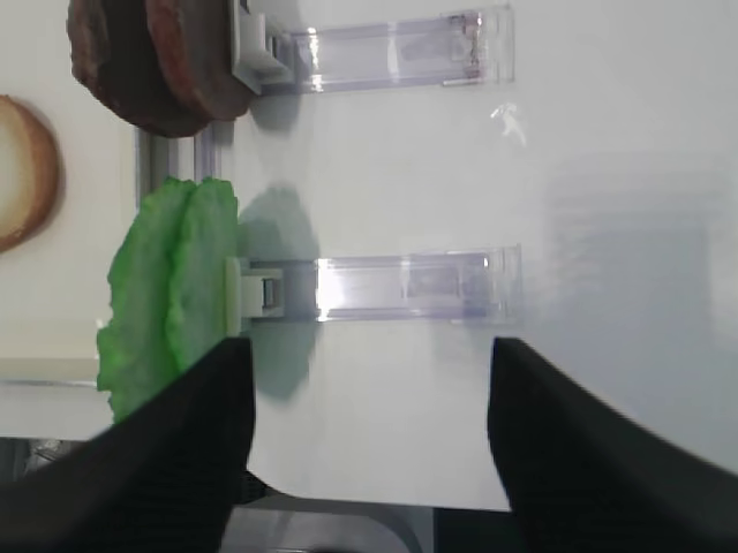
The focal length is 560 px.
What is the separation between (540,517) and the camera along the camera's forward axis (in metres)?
0.09

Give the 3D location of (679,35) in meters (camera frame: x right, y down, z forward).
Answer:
(0.154, -0.112, 0.284)

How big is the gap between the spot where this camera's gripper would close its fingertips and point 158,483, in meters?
0.06

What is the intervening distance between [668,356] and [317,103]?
8.88 inches

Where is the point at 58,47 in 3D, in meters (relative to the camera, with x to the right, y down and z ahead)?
(-0.189, -0.127, 0.341)

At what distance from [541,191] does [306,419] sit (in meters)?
0.18

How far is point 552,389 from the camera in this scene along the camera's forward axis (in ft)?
0.31

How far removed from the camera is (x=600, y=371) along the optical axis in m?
0.29

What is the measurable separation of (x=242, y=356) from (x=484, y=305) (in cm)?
20.5

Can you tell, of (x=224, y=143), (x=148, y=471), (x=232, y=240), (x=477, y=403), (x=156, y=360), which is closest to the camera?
(x=148, y=471)

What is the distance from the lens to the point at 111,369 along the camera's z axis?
0.635ft

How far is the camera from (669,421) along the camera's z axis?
0.28 metres

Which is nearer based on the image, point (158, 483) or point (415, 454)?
point (158, 483)

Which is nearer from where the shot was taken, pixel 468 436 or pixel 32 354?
pixel 468 436

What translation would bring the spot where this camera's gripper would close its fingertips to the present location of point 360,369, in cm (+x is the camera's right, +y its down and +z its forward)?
(-0.6, 3.5, 18.5)

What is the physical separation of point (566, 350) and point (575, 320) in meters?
0.02

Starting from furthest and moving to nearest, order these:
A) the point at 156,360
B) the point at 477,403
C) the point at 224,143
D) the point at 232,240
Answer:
the point at 224,143, the point at 477,403, the point at 232,240, the point at 156,360

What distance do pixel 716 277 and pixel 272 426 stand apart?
0.799 feet

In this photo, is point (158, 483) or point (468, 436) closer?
point (158, 483)

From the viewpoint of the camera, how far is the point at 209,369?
3.98 inches

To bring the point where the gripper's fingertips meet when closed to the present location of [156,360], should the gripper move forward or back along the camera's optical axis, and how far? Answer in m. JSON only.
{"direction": "forward", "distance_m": 0.087}

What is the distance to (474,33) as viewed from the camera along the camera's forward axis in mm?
300

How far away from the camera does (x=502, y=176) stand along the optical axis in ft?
0.97

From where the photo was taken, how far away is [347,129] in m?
0.31

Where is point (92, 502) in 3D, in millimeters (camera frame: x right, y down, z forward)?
(-30, 26, 61)

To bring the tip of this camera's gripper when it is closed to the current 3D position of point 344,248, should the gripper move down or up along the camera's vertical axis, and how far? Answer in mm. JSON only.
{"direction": "up", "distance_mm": 31}
